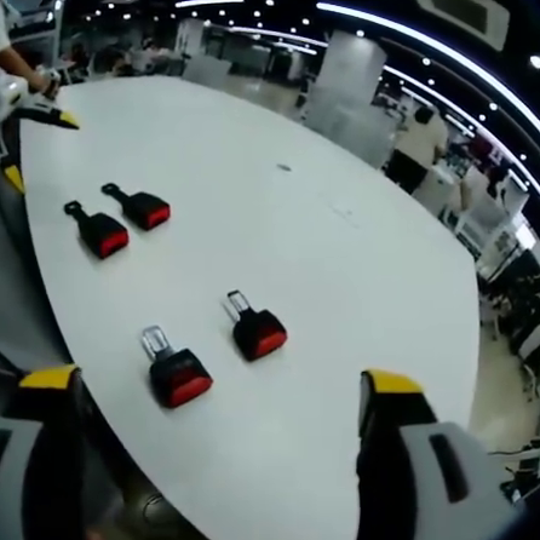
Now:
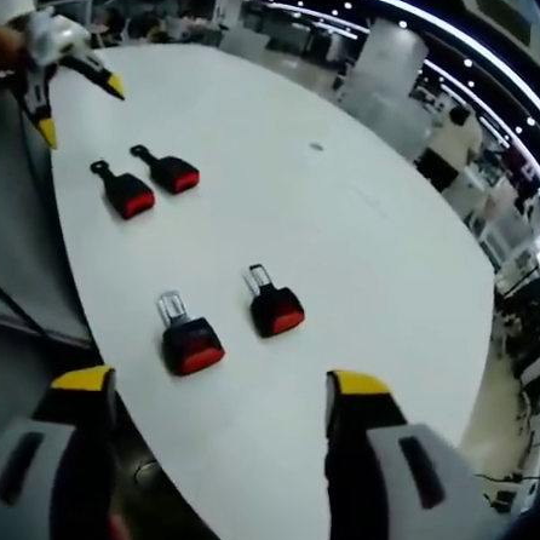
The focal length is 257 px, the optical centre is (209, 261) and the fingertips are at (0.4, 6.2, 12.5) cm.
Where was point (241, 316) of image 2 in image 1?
[224, 343]
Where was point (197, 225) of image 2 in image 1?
[172, 259]
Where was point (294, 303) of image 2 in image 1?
[276, 324]
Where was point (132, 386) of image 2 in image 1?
[125, 422]
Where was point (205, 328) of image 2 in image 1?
[190, 359]
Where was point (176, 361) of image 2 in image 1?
[165, 394]
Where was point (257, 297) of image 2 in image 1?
[238, 322]
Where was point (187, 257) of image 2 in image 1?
[164, 291]
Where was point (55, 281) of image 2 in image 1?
[36, 324]
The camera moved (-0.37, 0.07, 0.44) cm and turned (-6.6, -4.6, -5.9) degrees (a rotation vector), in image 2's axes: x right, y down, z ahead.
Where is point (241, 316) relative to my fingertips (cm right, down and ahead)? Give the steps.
Match in image 1: (224, 343)
Lens distortion: small
Without the rotation = (224, 343) rotated by (6.6, 4.6, 5.9) degrees = (237, 314)
Parallax in x = 237 - 241 = -4 px, too small to triangulate
Estimated depth ≈ 27.7 cm
Right of the camera = (x - centre x) * depth / focal length = (241 - 209) * 27.7 / 257 = 3.4 cm
Down from the camera = (y - centre y) * depth / focal length = (316 - 261) * 27.7 / 257 = 5.9 cm
From the fingertips = (right, down, depth) - fingertips = (3.4, 5.9, 27.7) - (0.4, 6.2, 12.5) = (3.0, -0.3, 15.2) cm
Would closing now pinch that exact spot? no
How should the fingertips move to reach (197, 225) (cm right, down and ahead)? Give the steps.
Match in image 1: (172, 259)
Lens distortion: small
Without the rotation = (172, 259) rotated by (6.6, 4.6, 5.9) degrees = (195, 227)
Parallax in x = 195 - 197 = -2 px, too small to triangulate
Estimated depth ≈ 34.1 cm
Right of the camera = (x - centre x) * depth / focal length = (197 - 209) * 34.1 / 257 = -1.6 cm
Down from the camera = (y - centre y) * depth / focal length = (225 - 261) * 34.1 / 257 = -4.8 cm
From the fingertips = (right, down, depth) - fingertips = (-1.6, -4.8, 34.1) - (0.4, 6.2, 12.5) = (-2.0, -11.0, 21.6) cm
Would closing now pinch that exact spot? no
